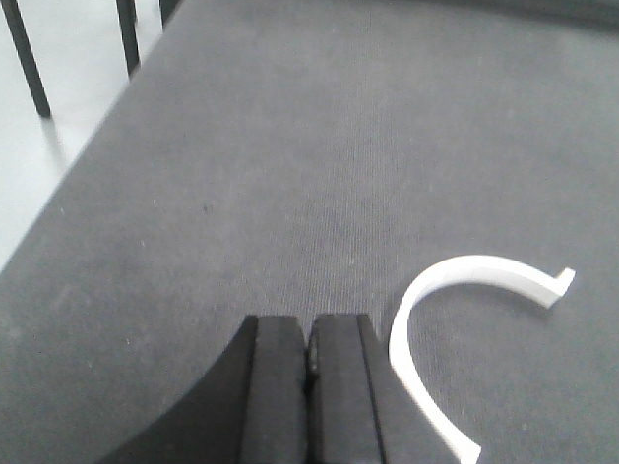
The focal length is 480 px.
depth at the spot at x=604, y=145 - 22.3 in.
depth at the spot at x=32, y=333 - 13.1 in.
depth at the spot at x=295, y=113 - 21.3 in.
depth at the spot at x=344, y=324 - 4.1 in.
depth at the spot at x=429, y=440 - 2.9 in.
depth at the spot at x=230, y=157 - 18.7 in.
